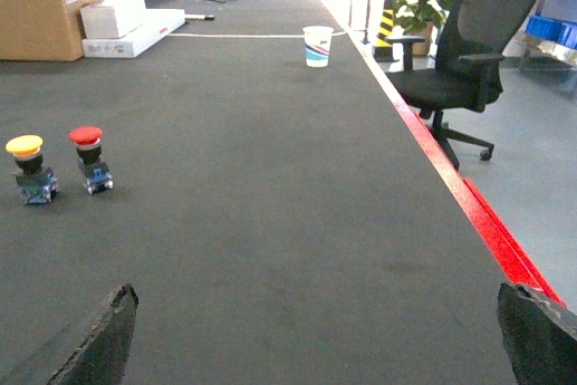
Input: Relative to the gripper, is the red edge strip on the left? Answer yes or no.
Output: no
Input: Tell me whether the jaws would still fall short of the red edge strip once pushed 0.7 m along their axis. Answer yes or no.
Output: no
